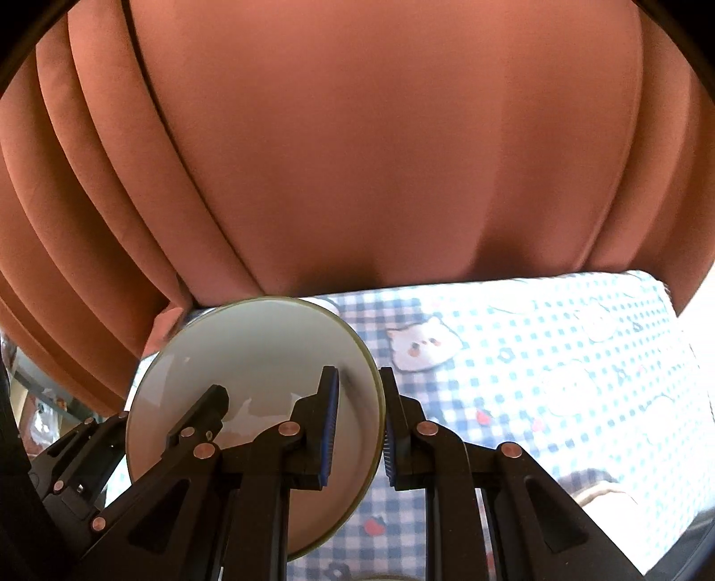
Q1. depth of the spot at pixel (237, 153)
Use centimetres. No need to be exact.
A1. The spot at pixel (237, 153) sits about 25 cm away.

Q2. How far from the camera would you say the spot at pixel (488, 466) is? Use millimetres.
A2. The depth is 63 mm.

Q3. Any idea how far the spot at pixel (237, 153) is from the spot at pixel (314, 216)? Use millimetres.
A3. Roughly 125 mm in a straight line.

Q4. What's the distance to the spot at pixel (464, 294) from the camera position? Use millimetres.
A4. Maybe 399 mm.

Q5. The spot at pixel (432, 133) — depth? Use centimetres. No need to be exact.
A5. It's roughly 25 cm from the lens.

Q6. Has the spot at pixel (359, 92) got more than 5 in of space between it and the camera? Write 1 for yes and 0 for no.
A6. 1

